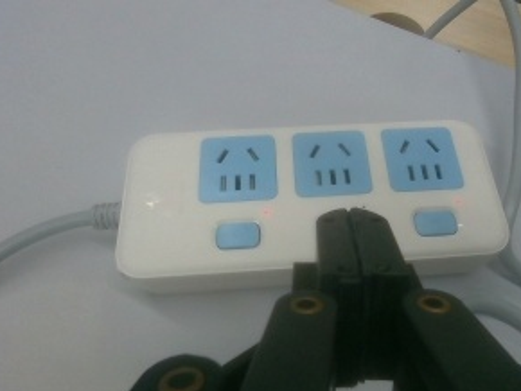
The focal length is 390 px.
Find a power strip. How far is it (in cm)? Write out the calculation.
Location: (230, 191)
Endpoints: (120, 215), (497, 195)
Apparent size = √((497 − 120)² + (215 − 195)²) = 378 px
Actual size ≈ 16.4 cm
Depth = focal length × actual size ÷ apparent size = 390 × 16.4 ÷ 378 = 16.9 cm
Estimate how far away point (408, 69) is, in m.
0.245
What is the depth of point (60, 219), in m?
0.176
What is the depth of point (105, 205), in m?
0.177
